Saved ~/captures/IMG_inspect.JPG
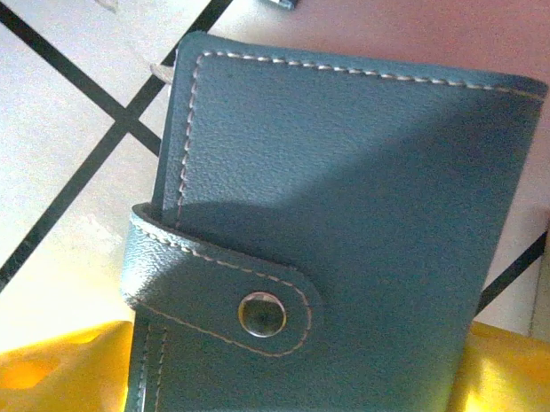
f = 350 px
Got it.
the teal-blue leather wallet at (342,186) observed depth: 6 cm
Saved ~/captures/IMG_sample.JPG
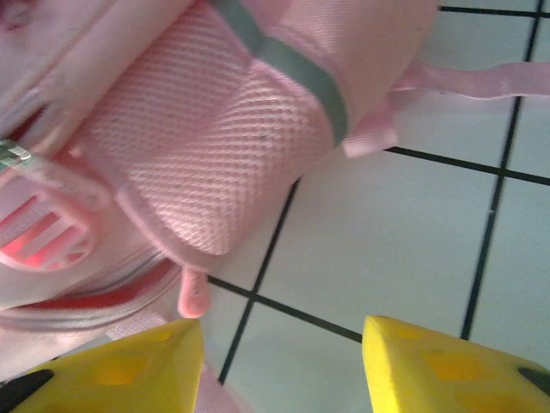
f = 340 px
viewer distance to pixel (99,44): 11 cm
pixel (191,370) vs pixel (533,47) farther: pixel (533,47)
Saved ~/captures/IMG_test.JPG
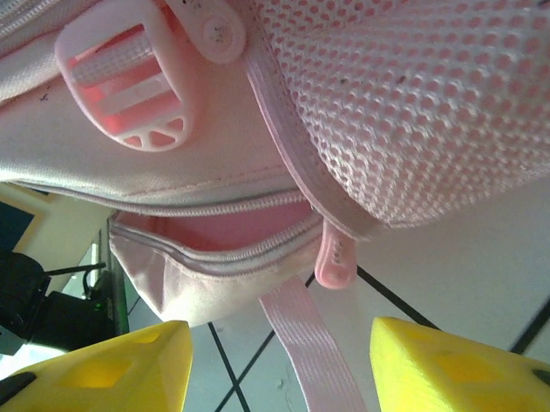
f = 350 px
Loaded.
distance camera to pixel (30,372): 6 cm
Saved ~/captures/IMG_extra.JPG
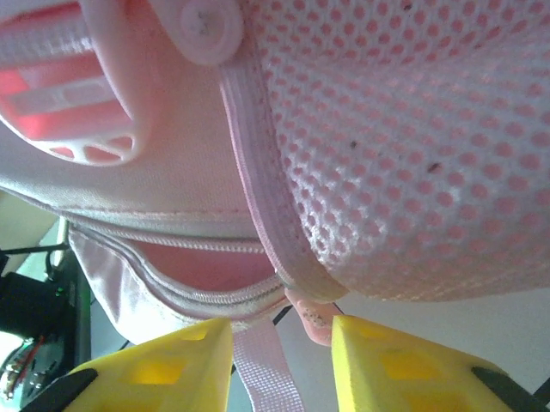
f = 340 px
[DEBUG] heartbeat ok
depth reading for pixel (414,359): 7 cm
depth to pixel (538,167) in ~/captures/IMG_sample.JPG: 16 cm
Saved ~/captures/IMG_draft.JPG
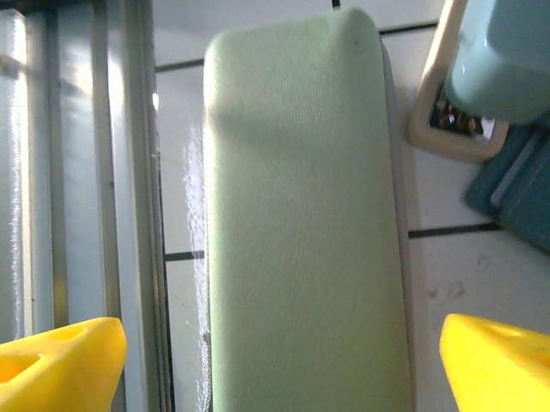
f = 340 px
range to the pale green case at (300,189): 12 cm
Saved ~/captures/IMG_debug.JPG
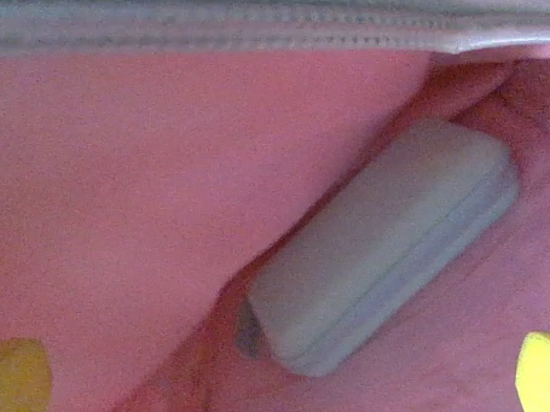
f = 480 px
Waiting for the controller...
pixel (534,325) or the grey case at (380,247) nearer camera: pixel (534,325)
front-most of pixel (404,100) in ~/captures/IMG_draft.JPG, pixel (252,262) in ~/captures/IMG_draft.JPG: pixel (252,262) in ~/captures/IMG_draft.JPG
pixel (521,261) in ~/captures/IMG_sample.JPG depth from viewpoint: 15 cm
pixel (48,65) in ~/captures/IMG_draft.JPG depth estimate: 19 cm
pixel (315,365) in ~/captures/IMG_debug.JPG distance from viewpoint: 25 cm
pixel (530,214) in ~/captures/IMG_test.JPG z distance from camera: 13 cm
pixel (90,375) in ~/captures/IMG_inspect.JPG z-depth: 7 cm
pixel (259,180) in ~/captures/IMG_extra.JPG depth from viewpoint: 7 cm
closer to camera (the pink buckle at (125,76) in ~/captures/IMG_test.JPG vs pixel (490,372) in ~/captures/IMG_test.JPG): pixel (490,372) in ~/captures/IMG_test.JPG
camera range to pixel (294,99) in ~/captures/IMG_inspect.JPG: 6 cm
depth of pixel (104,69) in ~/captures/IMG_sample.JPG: 12 cm
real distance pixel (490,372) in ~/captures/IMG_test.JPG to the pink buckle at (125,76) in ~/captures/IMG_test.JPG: 11 cm
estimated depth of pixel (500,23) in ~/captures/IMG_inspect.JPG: 8 cm
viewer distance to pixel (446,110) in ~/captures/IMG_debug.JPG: 29 cm
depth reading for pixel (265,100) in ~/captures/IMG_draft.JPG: 12 cm
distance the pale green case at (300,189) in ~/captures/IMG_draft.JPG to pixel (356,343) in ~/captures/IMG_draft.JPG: 5 cm
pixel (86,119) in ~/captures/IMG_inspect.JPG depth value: 8 cm
